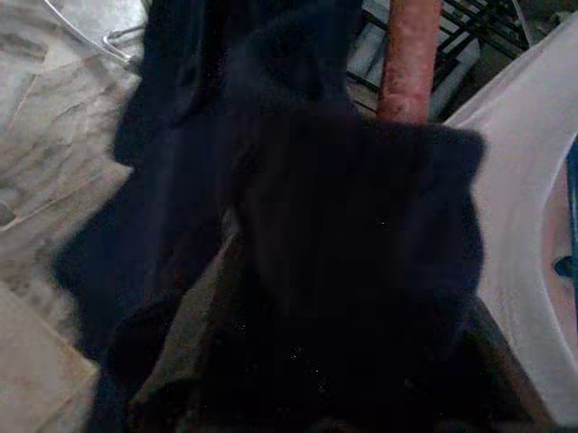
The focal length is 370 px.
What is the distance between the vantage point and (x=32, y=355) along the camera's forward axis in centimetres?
59.6

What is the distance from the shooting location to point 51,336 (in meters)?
0.619

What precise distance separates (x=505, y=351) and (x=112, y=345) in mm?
76

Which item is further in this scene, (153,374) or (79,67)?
(79,67)

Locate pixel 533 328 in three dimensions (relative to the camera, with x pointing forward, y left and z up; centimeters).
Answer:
(13.5, -9.1, -4.4)

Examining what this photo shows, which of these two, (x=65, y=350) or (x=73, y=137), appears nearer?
(x=65, y=350)

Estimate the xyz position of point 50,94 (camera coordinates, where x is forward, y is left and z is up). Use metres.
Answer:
(0.852, 0.559, 0.276)

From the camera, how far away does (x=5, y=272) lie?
2.103 feet

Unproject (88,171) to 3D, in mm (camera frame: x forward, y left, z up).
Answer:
(793, 436, 88)

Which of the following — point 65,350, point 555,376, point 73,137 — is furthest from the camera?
point 73,137

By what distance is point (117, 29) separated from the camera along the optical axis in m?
1.039

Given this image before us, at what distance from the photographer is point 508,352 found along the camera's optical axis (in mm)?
61

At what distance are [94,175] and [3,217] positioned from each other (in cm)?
18.2

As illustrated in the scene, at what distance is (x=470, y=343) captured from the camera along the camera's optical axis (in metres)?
0.060

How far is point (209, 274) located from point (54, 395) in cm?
68.5

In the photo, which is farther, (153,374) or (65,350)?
(65,350)

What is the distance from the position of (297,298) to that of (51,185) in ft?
2.771

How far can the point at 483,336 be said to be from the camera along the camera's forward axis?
0.061 metres

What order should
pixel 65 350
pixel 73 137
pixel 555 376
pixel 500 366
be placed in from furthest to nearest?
pixel 73 137 → pixel 65 350 → pixel 555 376 → pixel 500 366

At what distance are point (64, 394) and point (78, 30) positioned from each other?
0.892 m

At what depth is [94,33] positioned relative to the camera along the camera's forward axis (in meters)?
0.996

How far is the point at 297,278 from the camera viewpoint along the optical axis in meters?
0.063
